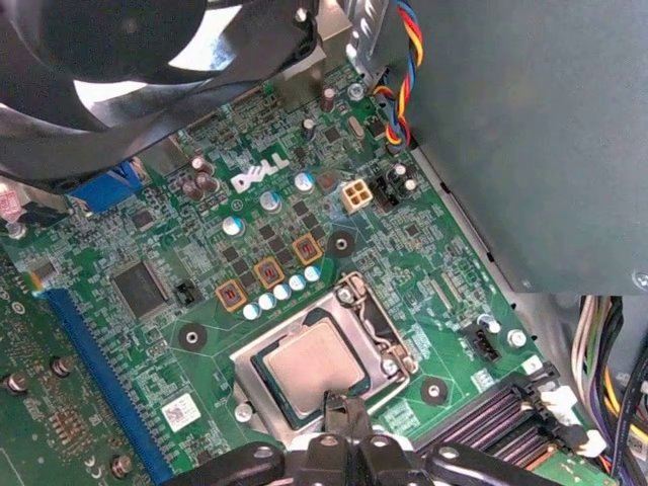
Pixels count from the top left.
(1) Find the distance between the metal-framed socket near x=390, y=339 and the camera. Report lengths in cm. Use a full sentence.
Solution: The camera is separated from the metal-framed socket near x=390, y=339 by 17.2 cm.
(2) Find the distance between point x=497, y=391 and the camera. Report lengths in cm. Use a full sentence.
Solution: The camera is separated from point x=497, y=391 by 17.0 cm.
(3) Find the distance between the cpu near x=316, y=368 and the camera. Report lengths in cm. Use a full sentence.
Solution: The camera is separated from the cpu near x=316, y=368 by 16.4 cm.
(4) Find the distance between the green motherboard near x=425, y=254 and the camera. Report lengths in cm. Use a full sentence.
Solution: The camera is separated from the green motherboard near x=425, y=254 by 17.8 cm.
(5) Find the distance between point x=270, y=144 and the camera. Report lengths in cm. Use a full sentence.
Solution: The camera is separated from point x=270, y=144 by 17.8 cm.
(6) Find the distance between point x=42, y=34 and the camera. Report lengths in cm. Use a full sentence.
Solution: The camera is separated from point x=42, y=34 by 7.2 cm.
(7) What's the distance to point x=250, y=392 from the camera position in cm? Use a full sentence.
Solution: Point x=250, y=392 appears at a camera distance of 16.3 cm.
